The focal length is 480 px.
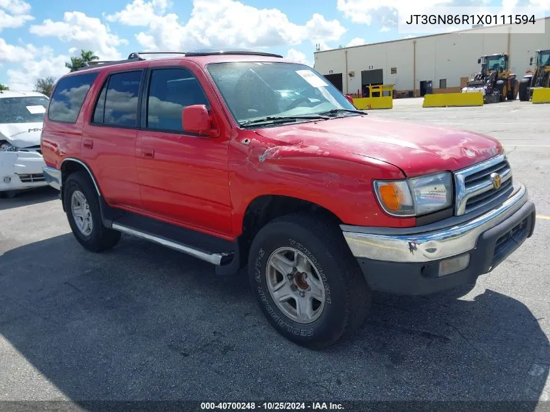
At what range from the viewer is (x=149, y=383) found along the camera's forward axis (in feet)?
9.72

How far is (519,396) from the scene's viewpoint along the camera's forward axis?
260 cm

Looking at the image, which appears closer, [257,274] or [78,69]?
[257,274]

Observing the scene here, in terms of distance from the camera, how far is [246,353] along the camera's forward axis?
322cm

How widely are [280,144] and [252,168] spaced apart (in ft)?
0.86

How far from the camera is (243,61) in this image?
413 cm

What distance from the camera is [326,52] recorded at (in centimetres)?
5962

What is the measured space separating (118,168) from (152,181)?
0.62 meters

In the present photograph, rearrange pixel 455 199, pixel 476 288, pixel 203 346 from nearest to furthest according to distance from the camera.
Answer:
pixel 455 199 < pixel 203 346 < pixel 476 288

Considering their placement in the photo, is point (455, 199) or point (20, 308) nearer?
point (455, 199)

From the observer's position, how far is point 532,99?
2544 centimetres

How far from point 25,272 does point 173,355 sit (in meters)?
2.70

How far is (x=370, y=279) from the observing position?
281 centimetres

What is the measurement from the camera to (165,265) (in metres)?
4.99

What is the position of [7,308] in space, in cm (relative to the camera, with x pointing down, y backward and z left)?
(91, -423, 237)

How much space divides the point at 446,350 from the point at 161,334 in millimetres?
2006

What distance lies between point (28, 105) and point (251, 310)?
8425 mm

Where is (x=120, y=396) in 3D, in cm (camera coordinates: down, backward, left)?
(114, -285, 93)

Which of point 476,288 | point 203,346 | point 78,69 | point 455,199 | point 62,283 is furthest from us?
point 78,69

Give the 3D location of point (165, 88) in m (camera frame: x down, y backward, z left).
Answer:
(-1.03, -4.21, 0.96)

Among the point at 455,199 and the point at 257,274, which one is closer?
the point at 455,199

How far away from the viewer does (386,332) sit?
132 inches

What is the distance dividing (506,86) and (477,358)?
29.3 m
